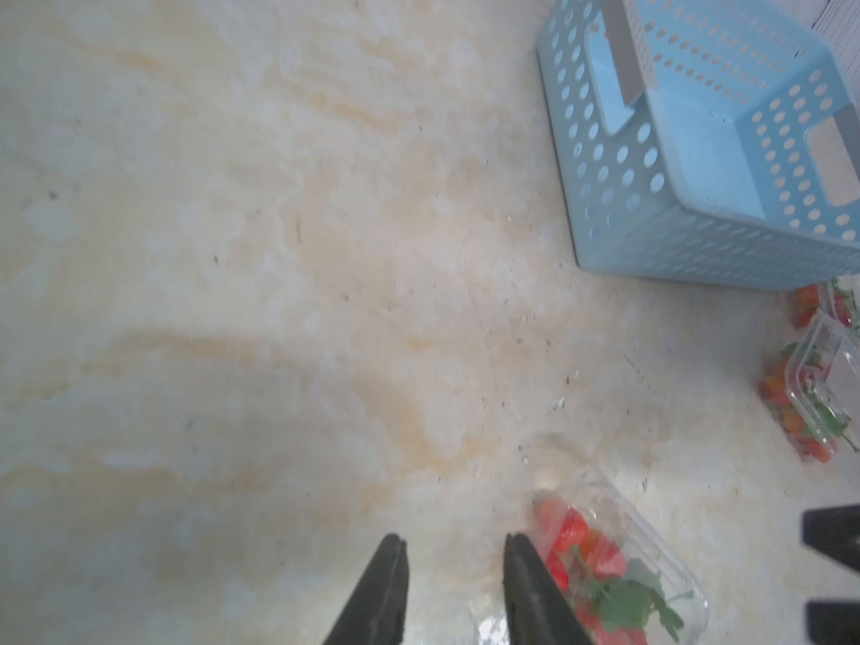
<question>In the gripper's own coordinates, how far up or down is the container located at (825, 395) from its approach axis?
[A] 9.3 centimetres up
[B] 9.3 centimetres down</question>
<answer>[B] 9.3 centimetres down</answer>
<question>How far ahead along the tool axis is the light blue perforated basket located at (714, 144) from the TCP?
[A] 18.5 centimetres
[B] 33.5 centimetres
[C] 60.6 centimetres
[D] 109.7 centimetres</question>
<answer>[B] 33.5 centimetres</answer>
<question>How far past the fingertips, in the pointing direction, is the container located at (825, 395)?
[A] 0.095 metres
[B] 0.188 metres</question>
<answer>[B] 0.188 metres</answer>
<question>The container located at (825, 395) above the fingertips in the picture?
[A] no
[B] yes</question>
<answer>[B] yes</answer>
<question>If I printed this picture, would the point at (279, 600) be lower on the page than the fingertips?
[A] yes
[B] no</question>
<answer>[A] yes</answer>
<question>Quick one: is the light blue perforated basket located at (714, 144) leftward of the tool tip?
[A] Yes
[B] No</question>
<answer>[B] No</answer>
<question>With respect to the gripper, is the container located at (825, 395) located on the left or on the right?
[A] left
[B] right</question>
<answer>[B] right</answer>
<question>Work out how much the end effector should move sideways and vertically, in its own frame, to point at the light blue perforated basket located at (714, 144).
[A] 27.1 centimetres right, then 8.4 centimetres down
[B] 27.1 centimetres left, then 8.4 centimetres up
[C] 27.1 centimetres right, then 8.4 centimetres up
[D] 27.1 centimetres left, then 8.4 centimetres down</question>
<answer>[C] 27.1 centimetres right, then 8.4 centimetres up</answer>
